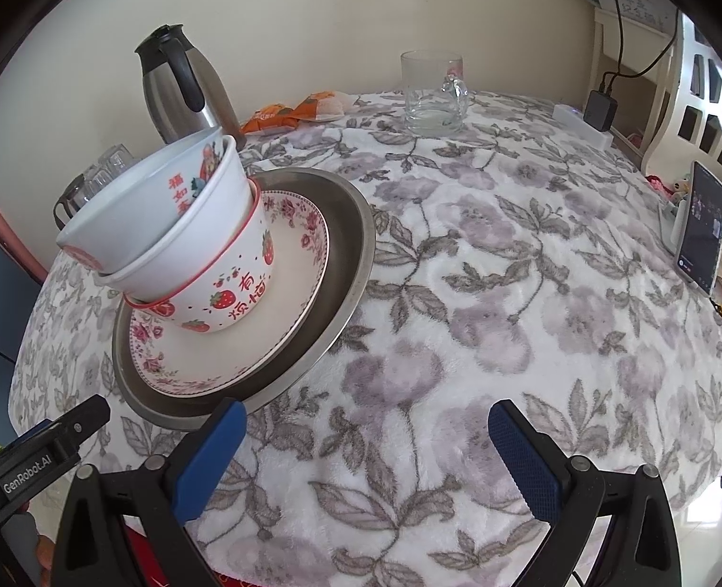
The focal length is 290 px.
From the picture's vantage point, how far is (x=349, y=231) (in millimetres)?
185

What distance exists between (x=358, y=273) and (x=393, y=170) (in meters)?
0.20

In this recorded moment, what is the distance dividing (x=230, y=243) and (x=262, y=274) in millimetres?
42

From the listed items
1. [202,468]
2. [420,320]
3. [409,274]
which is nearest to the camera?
[202,468]

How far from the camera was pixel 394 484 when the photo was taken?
14.8 centimetres

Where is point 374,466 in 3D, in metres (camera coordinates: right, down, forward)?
(0.008, 0.106, 0.157)

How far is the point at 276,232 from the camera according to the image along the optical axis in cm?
23.3

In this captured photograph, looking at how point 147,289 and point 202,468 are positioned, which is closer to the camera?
point 202,468

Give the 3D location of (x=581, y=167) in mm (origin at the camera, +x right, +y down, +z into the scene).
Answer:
(297, -179, 287)

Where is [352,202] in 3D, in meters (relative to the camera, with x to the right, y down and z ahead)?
(-0.006, -0.063, 0.195)

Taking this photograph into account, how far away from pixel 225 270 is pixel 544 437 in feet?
0.52

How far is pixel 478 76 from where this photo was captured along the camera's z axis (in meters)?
0.44

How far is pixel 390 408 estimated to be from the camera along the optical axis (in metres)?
0.18

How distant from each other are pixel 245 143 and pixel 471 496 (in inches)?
21.78

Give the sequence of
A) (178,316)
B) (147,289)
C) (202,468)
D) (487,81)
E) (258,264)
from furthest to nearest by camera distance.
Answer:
(487,81) > (258,264) > (178,316) > (147,289) > (202,468)

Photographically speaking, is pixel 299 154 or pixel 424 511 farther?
pixel 299 154

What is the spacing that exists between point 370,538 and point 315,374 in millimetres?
118

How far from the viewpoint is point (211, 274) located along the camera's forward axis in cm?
13.4

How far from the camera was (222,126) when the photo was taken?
1.216 feet

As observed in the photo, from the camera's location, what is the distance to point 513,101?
0.41m

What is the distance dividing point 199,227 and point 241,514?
183 millimetres

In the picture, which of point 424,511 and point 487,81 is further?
point 487,81

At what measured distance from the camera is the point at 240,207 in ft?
0.47
